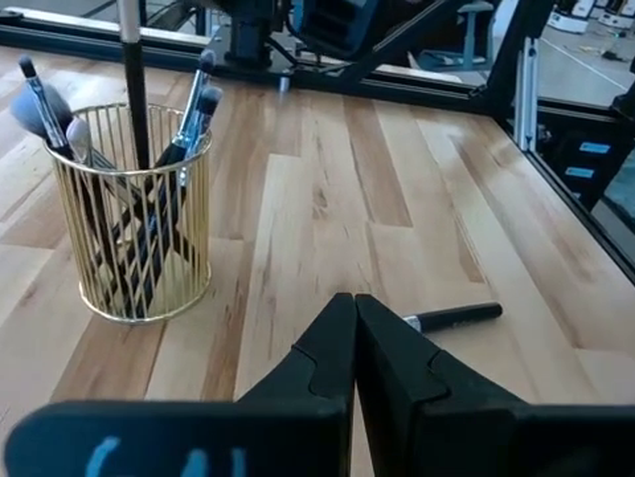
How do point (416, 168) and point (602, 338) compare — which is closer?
point (602, 338)

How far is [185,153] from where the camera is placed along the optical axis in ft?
0.743

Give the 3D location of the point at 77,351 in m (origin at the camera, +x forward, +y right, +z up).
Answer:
(0.227, -0.128, -0.060)

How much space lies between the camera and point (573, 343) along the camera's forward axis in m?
0.287

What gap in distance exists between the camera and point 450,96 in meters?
0.611

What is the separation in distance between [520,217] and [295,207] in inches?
8.57

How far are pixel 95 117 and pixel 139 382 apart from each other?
147mm

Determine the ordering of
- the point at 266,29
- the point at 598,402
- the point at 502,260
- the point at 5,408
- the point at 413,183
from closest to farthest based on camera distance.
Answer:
the point at 5,408
the point at 598,402
the point at 502,260
the point at 413,183
the point at 266,29

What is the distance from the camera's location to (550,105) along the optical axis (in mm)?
646

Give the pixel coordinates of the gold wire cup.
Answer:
(139, 225)

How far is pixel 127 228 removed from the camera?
21.7 centimetres

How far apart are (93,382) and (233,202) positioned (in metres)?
0.180

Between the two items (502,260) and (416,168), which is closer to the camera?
(502,260)

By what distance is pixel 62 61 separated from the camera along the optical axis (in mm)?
536

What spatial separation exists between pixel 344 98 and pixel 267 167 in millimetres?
232

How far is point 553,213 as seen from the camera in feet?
1.395

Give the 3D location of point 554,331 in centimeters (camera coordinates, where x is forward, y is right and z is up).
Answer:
(29.3, 16.5, -6.5)

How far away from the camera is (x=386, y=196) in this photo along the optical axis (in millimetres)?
401
